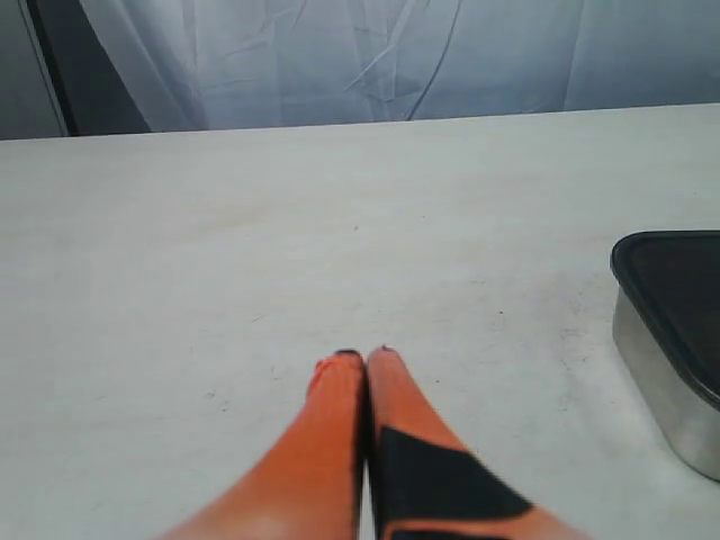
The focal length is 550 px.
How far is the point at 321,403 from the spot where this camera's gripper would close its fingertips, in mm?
29

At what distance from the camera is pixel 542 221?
491mm

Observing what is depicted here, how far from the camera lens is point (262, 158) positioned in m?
0.601

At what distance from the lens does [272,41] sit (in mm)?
699

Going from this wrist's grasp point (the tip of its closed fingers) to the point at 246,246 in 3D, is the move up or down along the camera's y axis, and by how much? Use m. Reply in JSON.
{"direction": "up", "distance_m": 0.030}

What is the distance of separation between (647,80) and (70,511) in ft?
2.699

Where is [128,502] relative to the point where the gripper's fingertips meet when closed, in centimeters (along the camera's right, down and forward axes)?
(-11.7, 9.7, 16.1)

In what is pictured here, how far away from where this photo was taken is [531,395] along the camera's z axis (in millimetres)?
333

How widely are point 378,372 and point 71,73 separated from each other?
0.813m

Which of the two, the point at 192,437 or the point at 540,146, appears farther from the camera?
the point at 540,146

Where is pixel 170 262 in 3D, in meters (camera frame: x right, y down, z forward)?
(-0.152, 0.014, 0.448)

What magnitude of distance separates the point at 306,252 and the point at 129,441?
0.197m

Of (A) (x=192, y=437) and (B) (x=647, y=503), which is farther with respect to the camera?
(A) (x=192, y=437)

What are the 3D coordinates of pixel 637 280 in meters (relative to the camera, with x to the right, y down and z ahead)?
(0.160, 0.020, 0.320)

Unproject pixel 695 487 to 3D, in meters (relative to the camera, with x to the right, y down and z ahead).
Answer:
(0.171, 0.123, 0.284)

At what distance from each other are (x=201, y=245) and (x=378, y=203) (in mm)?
165

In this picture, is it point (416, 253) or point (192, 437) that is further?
point (416, 253)

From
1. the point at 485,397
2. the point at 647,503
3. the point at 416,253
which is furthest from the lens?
the point at 416,253

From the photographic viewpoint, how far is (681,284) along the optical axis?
0.316 metres

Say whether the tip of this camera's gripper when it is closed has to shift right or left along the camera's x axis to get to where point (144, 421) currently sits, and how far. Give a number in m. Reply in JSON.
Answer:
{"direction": "left", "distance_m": 0.125}

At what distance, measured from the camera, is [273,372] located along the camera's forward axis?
1.149 feet

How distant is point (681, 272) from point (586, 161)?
0.286m

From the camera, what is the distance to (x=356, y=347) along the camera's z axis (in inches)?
14.47

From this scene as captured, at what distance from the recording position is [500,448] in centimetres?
30.4

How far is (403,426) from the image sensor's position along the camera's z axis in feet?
0.277

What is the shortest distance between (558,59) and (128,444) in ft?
2.275

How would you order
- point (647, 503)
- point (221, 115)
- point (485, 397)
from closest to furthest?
1. point (647, 503)
2. point (485, 397)
3. point (221, 115)
